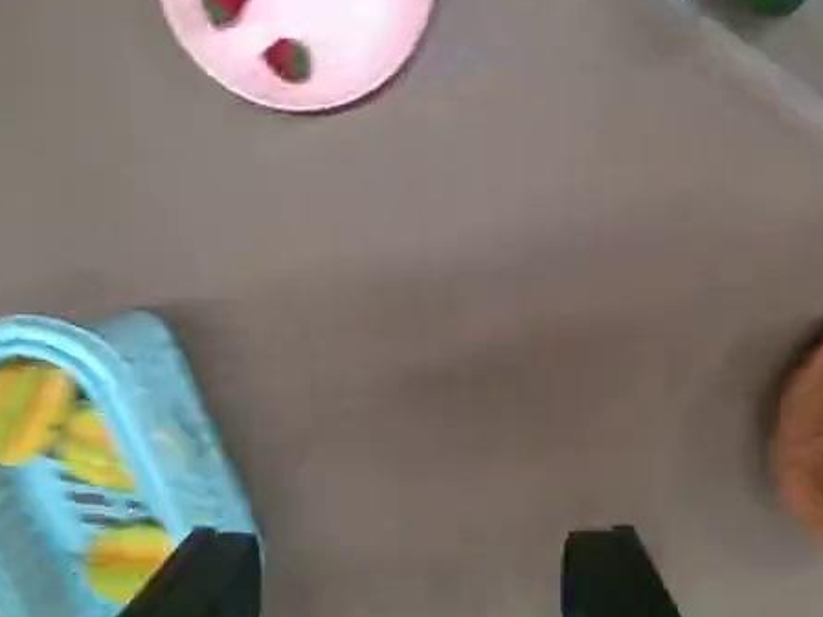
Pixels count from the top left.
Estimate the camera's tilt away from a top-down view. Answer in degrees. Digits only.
14
